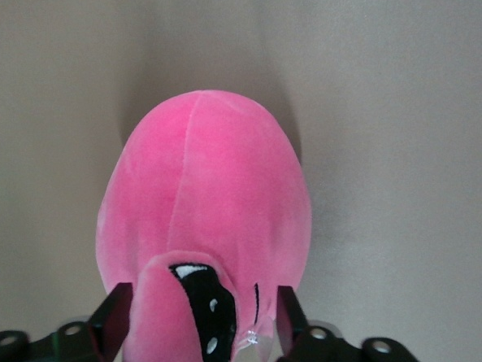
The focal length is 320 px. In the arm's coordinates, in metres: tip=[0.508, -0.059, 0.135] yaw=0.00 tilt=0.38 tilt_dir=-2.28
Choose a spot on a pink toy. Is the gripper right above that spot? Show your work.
Pink toy: pixel (204, 220)
Going straight down, the gripper lands at: (248, 211)
Error right in the image ≈ 0.004 m
Error up in the image ≈ 0.056 m, after correcting for the viewing angle (in raw pixels, the point is below the landing spot)
Image right, in the arm's axes = (cos(yaw), sin(yaw)) = (cos(0.00), sin(0.00)) = (1.000, 0.000)
Image up, in the arm's axes = (-sin(yaw), cos(yaw)) = (0.000, 1.000)
Move = error right * image right + error up * image up = 0.004 * (1.000, 0.000) + 0.056 * (0.000, 1.000) = (0.004, 0.056) m
New position = tip + move = (0.508, -0.059) + (0.004, 0.056) = (0.512, -0.003) m
Distance to move = sqrt(0.004^2 + 0.056^2) = 0.056 m
Lined up (within 0.02 m)? 0.056 >= 0.02, so no
